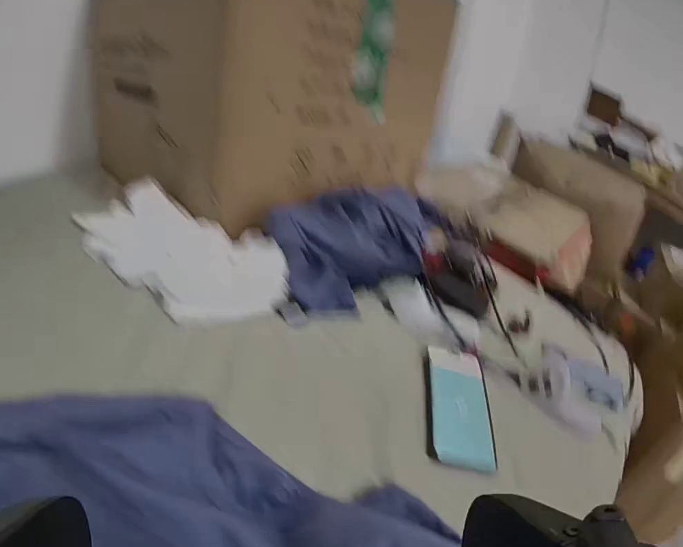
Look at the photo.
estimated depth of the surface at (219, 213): 21 inches.
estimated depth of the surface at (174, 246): 19 inches.
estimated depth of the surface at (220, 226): 21 inches.
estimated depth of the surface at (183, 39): 18 inches.
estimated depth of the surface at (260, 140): 20 inches.
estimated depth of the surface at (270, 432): 13 inches.
